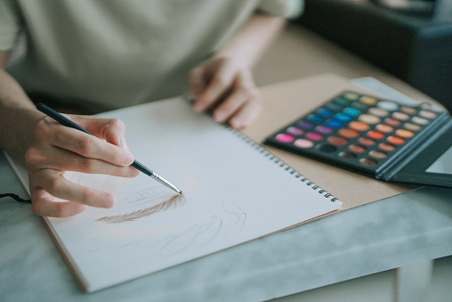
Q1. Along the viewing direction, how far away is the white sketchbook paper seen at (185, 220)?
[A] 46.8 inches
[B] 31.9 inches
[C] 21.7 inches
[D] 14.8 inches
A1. C

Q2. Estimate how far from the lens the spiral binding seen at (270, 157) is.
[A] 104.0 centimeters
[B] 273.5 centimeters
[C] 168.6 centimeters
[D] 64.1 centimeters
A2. D

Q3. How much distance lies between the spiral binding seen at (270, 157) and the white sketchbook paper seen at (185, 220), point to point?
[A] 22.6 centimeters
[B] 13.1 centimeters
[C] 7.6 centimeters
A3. B

